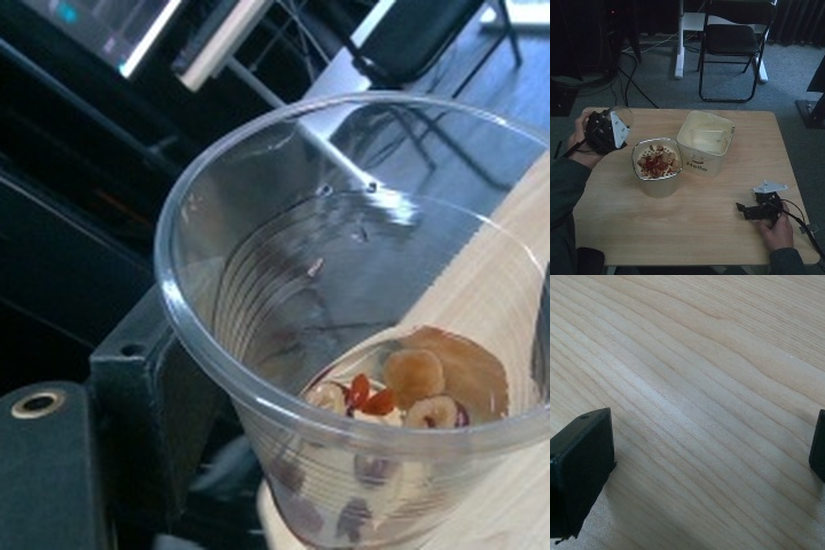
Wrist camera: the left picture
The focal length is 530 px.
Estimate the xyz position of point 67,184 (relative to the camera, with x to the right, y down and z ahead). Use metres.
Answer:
(-0.655, -0.288, 1.768)

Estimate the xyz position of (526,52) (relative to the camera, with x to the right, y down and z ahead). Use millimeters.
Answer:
(755, -669, 1514)

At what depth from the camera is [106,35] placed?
1.500m

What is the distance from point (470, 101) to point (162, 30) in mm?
934

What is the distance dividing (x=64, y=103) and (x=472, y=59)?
1.300m

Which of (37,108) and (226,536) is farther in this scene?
(37,108)

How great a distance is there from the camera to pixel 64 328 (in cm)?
131.3

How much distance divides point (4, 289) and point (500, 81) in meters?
1.459

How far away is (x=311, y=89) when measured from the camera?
1708mm

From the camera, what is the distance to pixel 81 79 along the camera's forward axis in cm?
160.0

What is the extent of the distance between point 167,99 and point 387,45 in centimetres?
71.3

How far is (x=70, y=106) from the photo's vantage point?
1627mm

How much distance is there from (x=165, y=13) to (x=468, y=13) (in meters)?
0.804

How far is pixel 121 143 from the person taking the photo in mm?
1685

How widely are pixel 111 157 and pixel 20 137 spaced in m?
0.258

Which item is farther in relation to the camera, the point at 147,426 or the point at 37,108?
the point at 37,108

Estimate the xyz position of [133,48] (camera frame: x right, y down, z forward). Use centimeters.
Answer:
(-38.8, -63.2, 152.2)

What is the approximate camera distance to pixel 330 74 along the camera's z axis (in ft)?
5.496

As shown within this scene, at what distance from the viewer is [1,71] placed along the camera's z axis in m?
1.596

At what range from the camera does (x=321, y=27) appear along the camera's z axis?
5.658 feet

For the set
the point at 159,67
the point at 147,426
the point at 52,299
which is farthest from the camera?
the point at 159,67

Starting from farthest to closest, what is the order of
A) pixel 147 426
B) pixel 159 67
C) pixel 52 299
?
pixel 159 67, pixel 52 299, pixel 147 426
